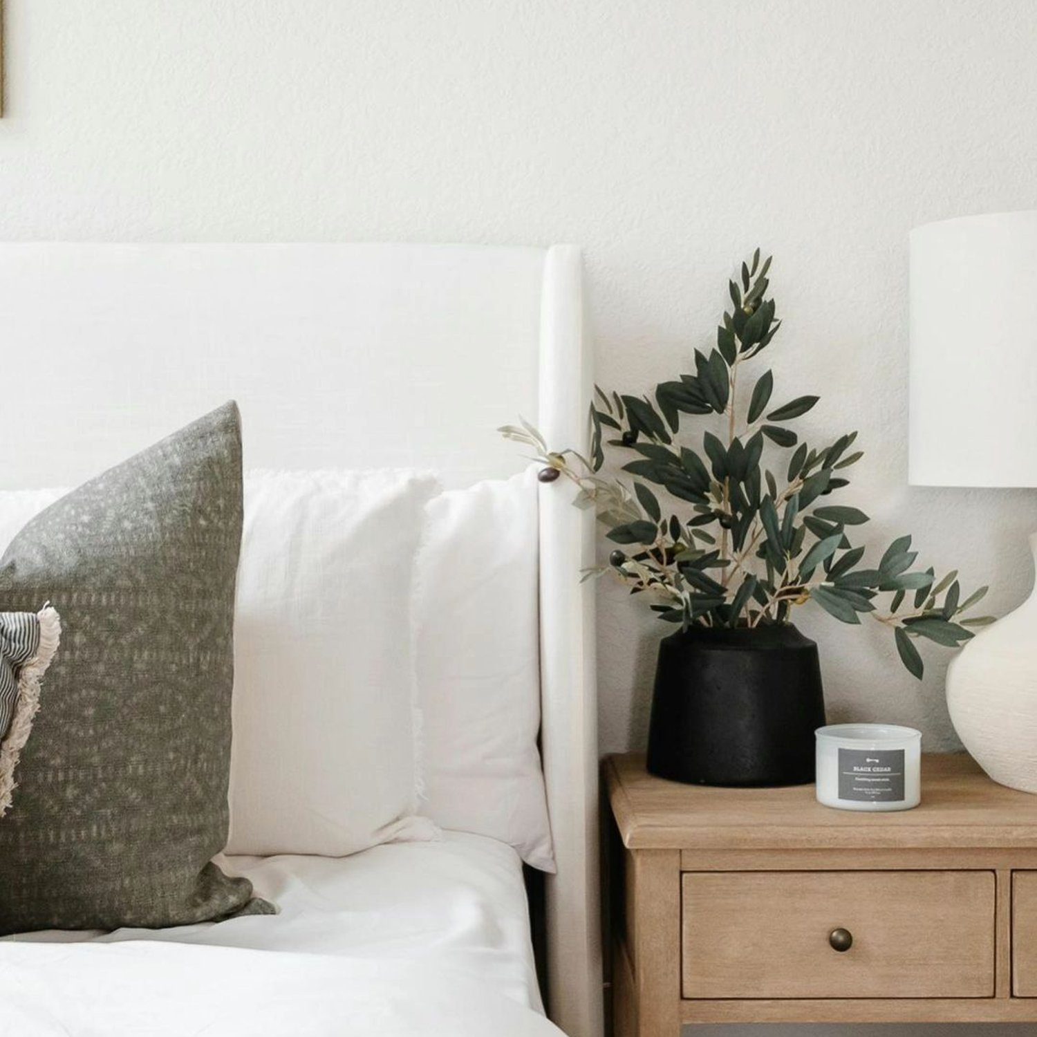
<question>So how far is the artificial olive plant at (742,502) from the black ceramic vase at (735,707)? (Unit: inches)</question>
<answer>12.0in</answer>
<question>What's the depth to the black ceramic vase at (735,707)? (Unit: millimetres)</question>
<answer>2351mm</answer>
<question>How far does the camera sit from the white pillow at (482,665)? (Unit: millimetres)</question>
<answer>2348mm</answer>
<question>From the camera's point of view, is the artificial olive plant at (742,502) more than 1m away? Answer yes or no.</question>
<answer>Yes</answer>
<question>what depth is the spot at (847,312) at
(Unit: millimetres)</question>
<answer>2591mm</answer>
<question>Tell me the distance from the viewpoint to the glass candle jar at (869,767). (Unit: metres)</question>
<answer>2.205m</answer>
